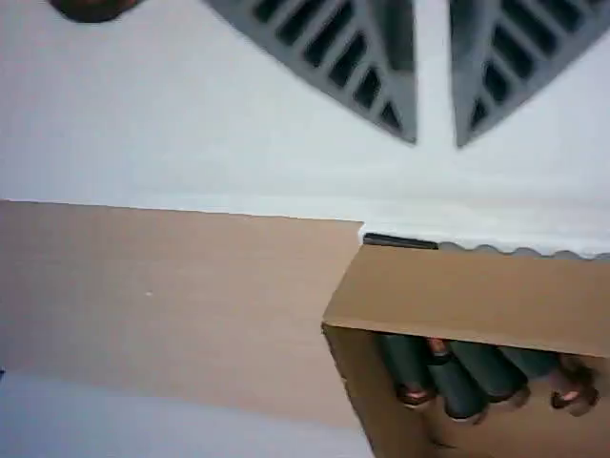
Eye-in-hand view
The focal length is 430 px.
**Tell me the distance between the camera and pixel (3, 394). (in inches)**
About 9.0 inches.

